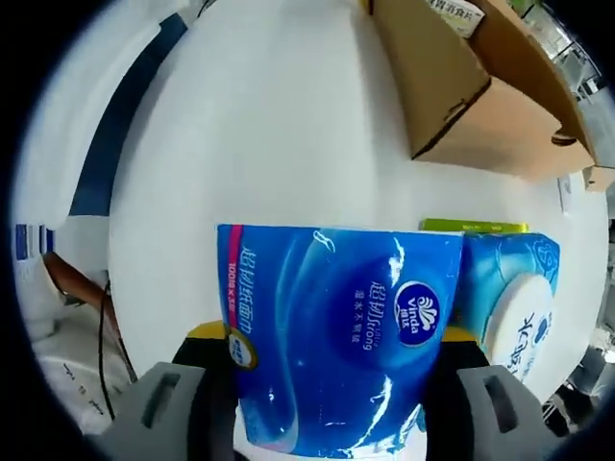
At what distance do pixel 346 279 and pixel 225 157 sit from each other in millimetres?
132

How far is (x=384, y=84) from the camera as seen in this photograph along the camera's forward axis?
0.130 m

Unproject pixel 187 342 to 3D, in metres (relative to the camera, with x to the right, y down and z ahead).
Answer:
(-0.060, 0.049, 0.067)

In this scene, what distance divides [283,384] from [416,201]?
0.426 feet

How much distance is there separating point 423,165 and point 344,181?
0.197 feet

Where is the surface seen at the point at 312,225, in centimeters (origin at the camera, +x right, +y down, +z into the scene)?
(-0.5, -0.6, 12.9)

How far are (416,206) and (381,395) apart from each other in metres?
0.114

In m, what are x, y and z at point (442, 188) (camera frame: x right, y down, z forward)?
(0.089, -0.033, 0.125)

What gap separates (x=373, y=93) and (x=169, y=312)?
0.835 feet

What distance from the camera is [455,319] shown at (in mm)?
77

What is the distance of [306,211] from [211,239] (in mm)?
72

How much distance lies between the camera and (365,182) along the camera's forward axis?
0.129 m

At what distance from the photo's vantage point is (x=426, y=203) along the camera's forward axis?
0.413ft

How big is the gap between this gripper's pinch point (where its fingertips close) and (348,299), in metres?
0.079

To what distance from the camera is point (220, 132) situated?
0.136m

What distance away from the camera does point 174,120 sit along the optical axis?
0.457ft

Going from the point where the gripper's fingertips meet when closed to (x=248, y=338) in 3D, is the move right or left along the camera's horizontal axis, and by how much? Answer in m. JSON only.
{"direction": "left", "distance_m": 0.036}

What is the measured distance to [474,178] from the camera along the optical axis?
0.406 feet

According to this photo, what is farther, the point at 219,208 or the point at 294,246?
the point at 219,208

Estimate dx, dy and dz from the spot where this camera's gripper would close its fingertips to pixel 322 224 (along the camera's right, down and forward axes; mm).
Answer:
(-10, -62, 1)

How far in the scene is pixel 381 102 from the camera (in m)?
0.130

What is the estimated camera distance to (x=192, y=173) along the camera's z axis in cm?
13.6

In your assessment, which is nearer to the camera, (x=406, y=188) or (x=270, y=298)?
(x=270, y=298)

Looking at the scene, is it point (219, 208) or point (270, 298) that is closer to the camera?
point (270, 298)
